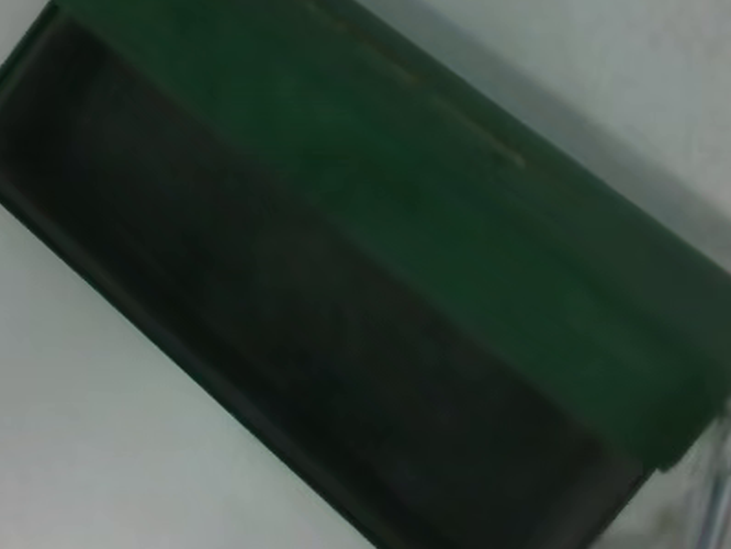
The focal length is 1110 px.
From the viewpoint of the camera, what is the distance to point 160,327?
239 mm

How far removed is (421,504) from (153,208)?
86 millimetres

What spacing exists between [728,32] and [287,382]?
0.114m

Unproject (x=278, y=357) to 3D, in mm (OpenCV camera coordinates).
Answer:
(-18, 17, 233)

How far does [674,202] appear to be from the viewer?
0.732 feet

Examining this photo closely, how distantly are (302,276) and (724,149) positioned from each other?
0.089 meters

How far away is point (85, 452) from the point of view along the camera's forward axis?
0.816 feet

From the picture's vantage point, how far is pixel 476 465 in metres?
0.220

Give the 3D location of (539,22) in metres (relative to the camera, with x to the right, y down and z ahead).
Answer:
(0.037, -0.053, 0.235)

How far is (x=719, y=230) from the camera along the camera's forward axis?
0.220 metres

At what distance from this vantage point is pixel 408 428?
224mm

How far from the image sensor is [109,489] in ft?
0.807

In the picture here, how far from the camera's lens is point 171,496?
0.242m

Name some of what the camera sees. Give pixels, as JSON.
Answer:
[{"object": "open green glasses case", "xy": [349, 158]}]

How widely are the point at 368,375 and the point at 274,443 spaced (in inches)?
0.96
